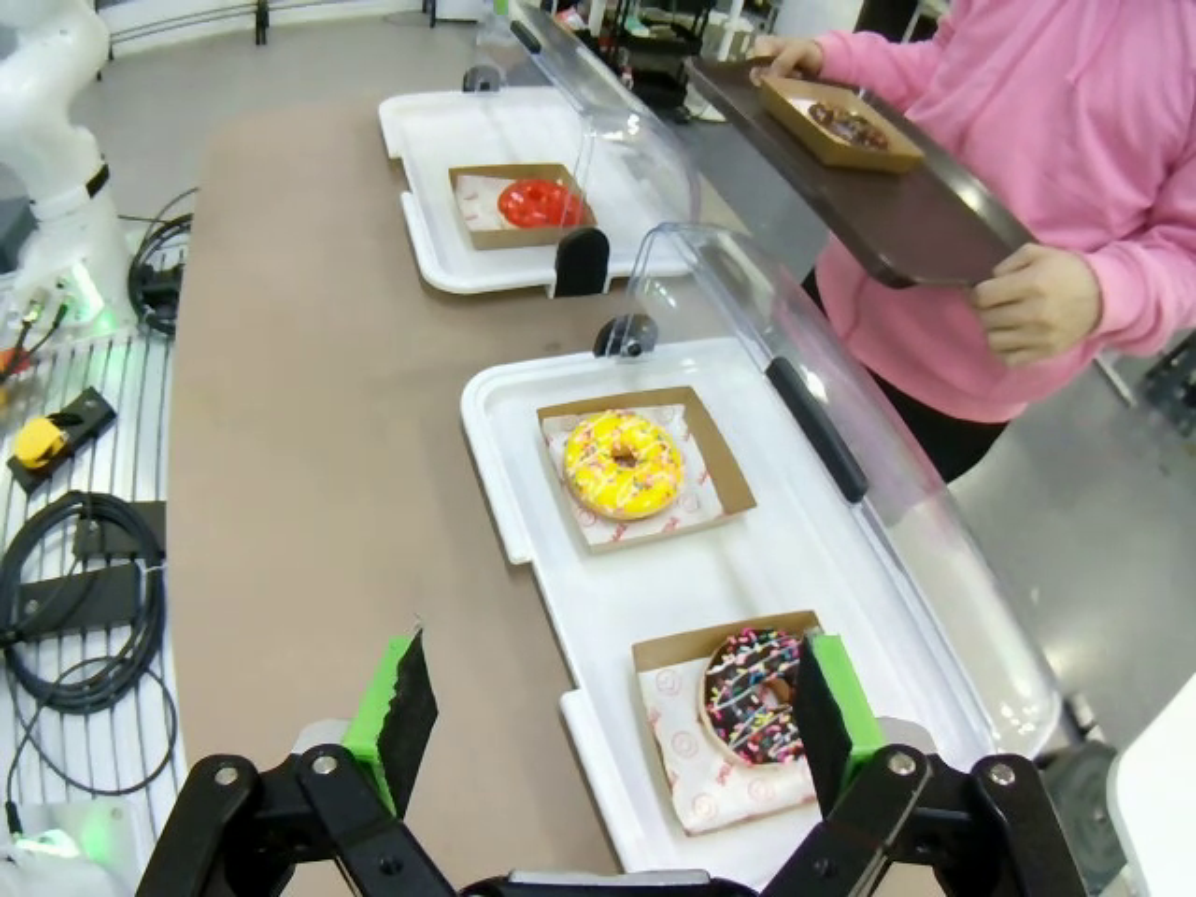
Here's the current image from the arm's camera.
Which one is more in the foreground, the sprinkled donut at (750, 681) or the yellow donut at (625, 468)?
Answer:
The sprinkled donut.
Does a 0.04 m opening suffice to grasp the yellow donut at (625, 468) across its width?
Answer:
No.
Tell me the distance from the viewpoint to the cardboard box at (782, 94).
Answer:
Approximately 0.590 m.
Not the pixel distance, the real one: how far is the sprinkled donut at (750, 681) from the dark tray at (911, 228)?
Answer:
Approximately 0.384 m.
